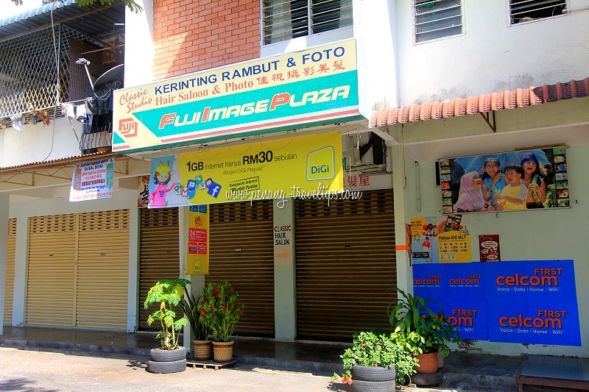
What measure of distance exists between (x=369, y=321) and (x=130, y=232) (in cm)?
674

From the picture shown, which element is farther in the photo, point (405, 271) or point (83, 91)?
point (83, 91)

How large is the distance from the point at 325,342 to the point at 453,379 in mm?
3435

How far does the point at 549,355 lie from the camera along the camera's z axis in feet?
27.3

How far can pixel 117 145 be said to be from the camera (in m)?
8.75

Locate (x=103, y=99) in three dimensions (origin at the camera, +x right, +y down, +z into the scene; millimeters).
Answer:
(-3850, -1943, 10156)

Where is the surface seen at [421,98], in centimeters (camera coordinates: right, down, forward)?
(194, -148, 770)

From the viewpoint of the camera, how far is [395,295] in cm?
996

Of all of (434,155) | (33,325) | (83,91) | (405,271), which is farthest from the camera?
(33,325)

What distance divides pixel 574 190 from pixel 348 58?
4.53 metres

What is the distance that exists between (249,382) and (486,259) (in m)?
4.62

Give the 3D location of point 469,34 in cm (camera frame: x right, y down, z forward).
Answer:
(258, -238, 743)

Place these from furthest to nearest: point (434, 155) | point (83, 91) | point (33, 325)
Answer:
point (33, 325), point (83, 91), point (434, 155)

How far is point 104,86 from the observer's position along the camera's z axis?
1073 cm

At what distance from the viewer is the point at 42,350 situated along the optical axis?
36.9ft

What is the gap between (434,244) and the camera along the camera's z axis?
30.8ft

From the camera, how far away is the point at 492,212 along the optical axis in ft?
29.3

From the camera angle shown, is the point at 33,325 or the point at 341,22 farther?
the point at 33,325

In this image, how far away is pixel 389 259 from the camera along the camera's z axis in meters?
10.1

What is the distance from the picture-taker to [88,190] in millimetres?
9906

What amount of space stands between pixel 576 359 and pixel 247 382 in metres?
5.25

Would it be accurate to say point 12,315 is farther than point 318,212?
Yes

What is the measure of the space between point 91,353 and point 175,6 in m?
7.33
